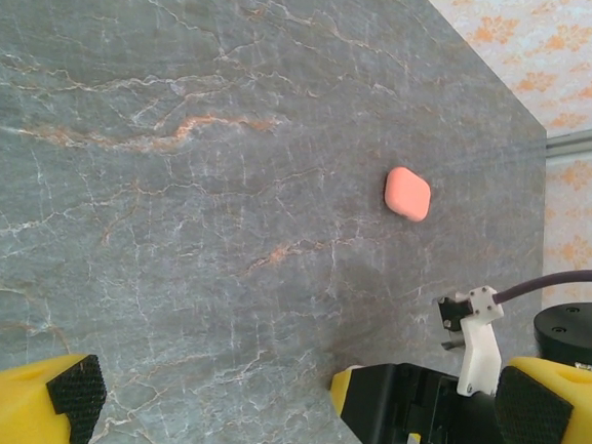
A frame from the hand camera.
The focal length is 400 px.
Question: Which is further off, pixel (430, 174) or pixel (515, 156)?
Answer: Pixel (515, 156).

Question: Check if pixel (229, 40) is closer to camera than pixel (163, 352). Return a boolean.
Answer: False

Question: Please report the distance between the lens and pixel (447, 415). I need it in millimetres. A rough figure will do.
Answer: 267 mm.

Question: What's the camera's distance to pixel (302, 169), in millimetres? A rough figure will do.
Answer: 332 mm.

Question: Given 1000 mm, is pixel (477, 191) nearer the camera than that? Return a boolean.
Answer: True

Question: Distance from pixel (515, 156) to pixel (229, 40), in millimetres? A rough figure will do.
Answer: 512 mm.

